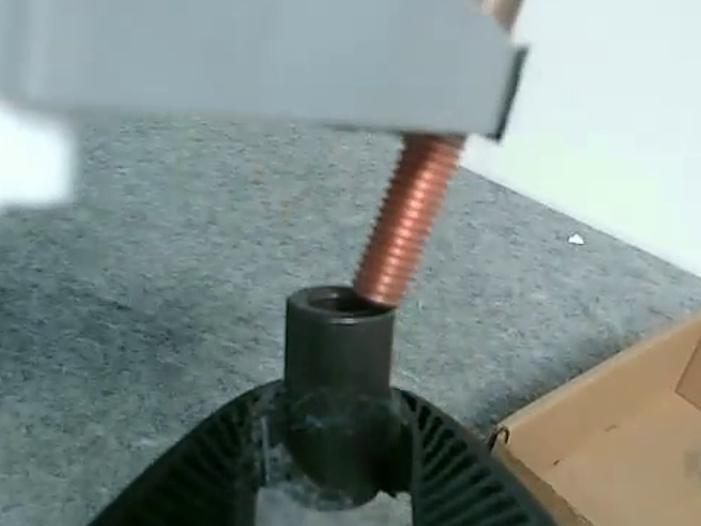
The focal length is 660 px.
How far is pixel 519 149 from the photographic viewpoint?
0.491 m

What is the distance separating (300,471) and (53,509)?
0.162m

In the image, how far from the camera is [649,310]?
392 mm

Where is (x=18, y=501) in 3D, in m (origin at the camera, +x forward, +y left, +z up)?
(0.230, 0.114, -0.082)

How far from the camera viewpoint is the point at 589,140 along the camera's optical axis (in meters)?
0.457

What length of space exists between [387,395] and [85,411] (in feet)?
0.642

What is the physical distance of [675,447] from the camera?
296 mm

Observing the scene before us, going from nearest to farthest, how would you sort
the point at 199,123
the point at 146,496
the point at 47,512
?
the point at 146,496
the point at 47,512
the point at 199,123

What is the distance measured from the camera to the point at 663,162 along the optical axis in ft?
1.415

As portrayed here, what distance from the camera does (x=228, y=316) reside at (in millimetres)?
328

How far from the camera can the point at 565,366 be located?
337 mm

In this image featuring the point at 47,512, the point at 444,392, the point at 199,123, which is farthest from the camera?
the point at 199,123

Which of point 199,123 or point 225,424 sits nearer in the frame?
point 225,424

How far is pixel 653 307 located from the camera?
1.300ft

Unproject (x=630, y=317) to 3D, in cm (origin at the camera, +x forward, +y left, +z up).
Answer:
(38.3, -16.4, -3.2)

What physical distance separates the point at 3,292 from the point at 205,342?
99mm

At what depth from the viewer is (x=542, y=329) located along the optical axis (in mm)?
360

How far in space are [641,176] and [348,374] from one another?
402mm

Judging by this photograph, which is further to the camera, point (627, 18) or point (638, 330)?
point (627, 18)

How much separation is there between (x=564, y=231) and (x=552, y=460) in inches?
8.82

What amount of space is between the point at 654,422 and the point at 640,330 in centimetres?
8.0

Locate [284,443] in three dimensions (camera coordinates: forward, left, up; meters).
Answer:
(0.108, 0.011, -0.030)

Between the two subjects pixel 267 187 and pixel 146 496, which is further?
pixel 267 187
